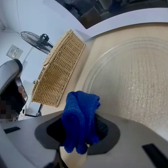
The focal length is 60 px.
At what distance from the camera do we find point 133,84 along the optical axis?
88 millimetres

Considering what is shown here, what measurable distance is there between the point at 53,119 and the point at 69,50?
8.66 inches

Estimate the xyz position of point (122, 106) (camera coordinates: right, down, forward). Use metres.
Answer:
(0.063, 0.037, 0.087)

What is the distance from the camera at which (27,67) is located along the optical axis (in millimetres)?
1946

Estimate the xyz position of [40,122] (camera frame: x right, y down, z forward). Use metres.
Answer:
(-0.051, 0.047, 0.055)

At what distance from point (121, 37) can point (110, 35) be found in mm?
50

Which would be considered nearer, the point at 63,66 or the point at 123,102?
the point at 123,102

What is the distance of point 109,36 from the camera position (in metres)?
0.17

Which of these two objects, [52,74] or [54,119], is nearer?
[54,119]

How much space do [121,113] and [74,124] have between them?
74mm

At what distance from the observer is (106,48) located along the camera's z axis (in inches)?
6.30

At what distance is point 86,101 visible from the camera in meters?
0.10

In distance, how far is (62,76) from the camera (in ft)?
0.66

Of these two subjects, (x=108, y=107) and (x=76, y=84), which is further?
(x=76, y=84)

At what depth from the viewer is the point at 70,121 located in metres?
0.07

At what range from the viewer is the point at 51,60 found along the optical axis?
16.2 centimetres

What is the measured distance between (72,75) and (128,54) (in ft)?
0.58

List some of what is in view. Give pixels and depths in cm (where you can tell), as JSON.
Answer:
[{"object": "folded blue cloth", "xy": [79, 117], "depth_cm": 7.1}, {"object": "plate", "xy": [149, 85]}]
